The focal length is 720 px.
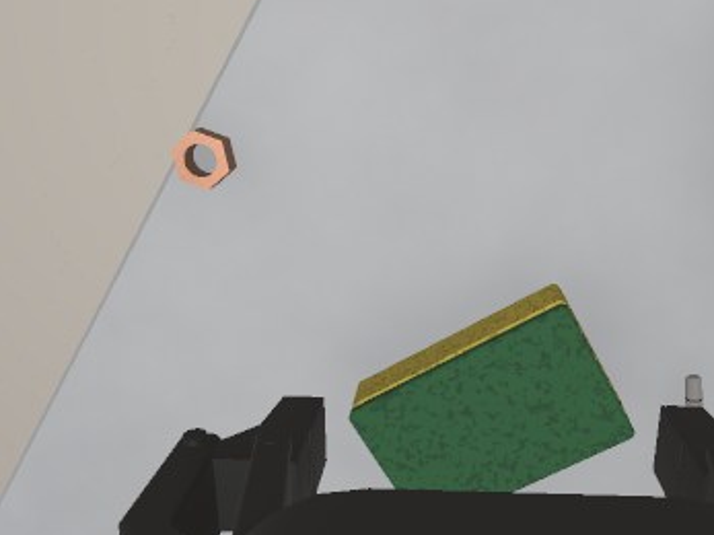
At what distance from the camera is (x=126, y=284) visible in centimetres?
30.2

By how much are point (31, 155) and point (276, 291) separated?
2.669 ft

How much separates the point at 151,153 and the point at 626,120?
0.805 m

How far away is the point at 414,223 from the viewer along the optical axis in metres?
0.279

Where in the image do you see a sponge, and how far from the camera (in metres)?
(492, 404), 0.264 metres

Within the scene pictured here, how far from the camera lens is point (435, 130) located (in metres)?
0.268

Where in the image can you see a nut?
[190,165]

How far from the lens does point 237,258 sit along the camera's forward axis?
293 mm

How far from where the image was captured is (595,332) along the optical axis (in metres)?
0.282

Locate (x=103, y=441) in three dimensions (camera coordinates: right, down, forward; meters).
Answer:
(-0.110, 0.077, 0.326)

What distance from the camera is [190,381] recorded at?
31.2 centimetres

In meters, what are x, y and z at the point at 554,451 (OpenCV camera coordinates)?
(0.076, 0.071, 0.266)

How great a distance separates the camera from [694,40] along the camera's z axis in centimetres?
24.7

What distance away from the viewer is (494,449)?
0.884 feet
